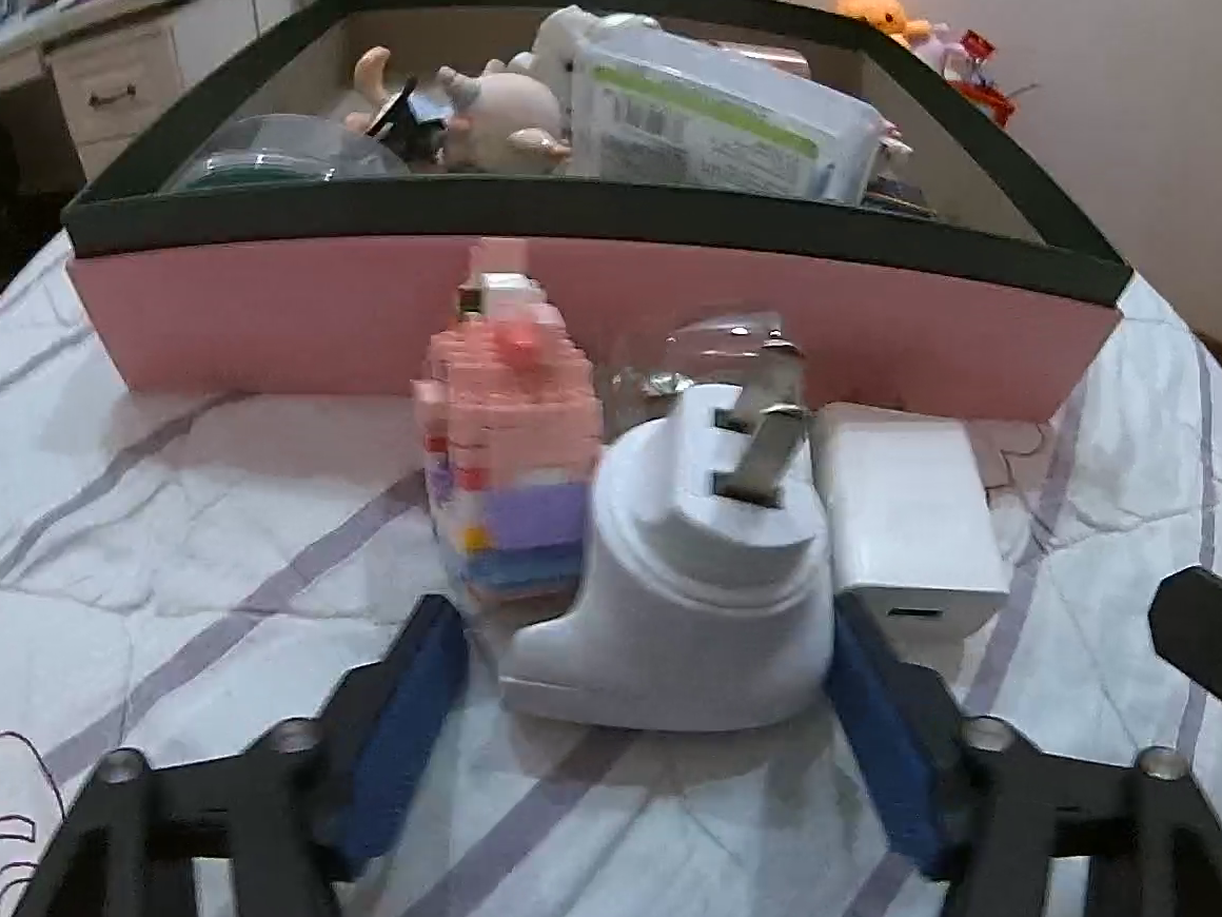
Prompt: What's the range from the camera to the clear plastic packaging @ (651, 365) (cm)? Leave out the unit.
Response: 12.3

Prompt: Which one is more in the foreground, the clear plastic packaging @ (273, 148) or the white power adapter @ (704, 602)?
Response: white power adapter

